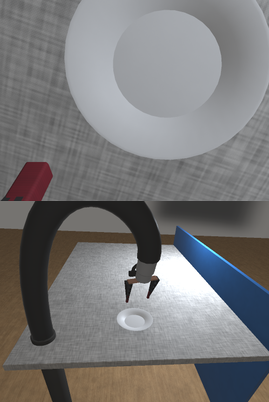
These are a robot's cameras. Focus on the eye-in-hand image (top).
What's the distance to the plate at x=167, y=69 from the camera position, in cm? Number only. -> 20.5
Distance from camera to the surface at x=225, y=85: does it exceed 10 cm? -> Yes.
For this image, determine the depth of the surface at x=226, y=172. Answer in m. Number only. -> 0.235
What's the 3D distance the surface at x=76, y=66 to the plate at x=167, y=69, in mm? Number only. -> 76
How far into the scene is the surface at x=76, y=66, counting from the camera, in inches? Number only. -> 7.9
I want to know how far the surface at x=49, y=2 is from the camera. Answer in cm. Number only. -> 20.4
